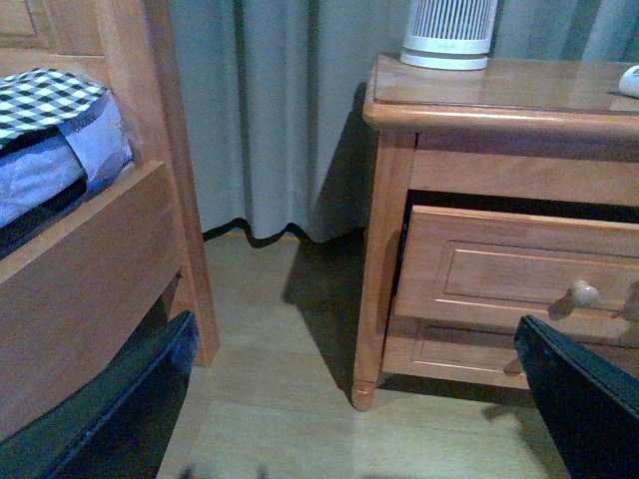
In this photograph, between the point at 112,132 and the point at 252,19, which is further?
the point at 252,19

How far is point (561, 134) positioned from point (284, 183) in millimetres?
675

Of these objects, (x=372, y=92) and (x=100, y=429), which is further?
(x=372, y=92)

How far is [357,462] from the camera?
566 millimetres

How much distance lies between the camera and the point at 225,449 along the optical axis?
578 millimetres

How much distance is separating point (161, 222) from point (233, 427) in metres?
0.333

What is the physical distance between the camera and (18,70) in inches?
17.94

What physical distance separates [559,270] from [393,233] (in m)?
0.180

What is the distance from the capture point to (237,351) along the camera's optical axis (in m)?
0.733

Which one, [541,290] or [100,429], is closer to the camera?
[100,429]

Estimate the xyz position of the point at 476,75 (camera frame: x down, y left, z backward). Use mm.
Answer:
(-228, -212, -531)

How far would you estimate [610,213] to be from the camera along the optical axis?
1.347 ft

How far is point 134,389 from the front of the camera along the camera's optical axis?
0.239 ft

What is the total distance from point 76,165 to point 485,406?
660 mm

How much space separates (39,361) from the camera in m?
0.314

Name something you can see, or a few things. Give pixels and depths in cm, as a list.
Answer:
- nightstand (384, 249): 44.3 cm

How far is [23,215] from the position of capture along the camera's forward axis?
32.6 cm

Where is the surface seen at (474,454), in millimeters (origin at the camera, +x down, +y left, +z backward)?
(306, -227, -577)
